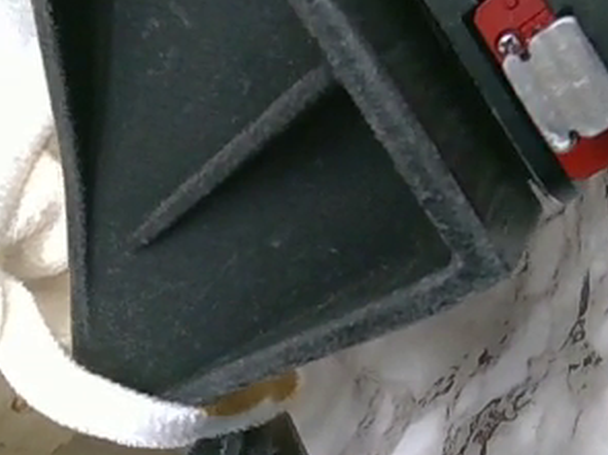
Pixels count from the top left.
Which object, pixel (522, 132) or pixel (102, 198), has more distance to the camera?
Pixel (102, 198).
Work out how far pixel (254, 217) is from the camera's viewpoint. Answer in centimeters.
9.6 centimetres.
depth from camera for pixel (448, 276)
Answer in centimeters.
7.4 centimetres.
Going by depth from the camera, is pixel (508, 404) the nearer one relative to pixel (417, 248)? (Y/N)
N.
